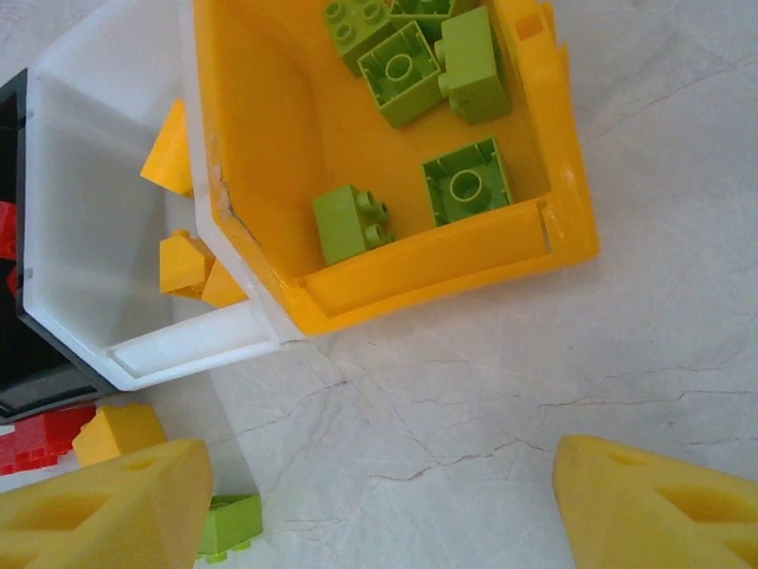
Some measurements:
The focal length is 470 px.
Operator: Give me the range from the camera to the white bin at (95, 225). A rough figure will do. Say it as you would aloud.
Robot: Two hundred forty-five millimetres
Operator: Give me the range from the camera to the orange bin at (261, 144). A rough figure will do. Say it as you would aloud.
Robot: One hundred ninety-one millimetres
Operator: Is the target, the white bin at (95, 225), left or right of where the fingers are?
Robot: Left
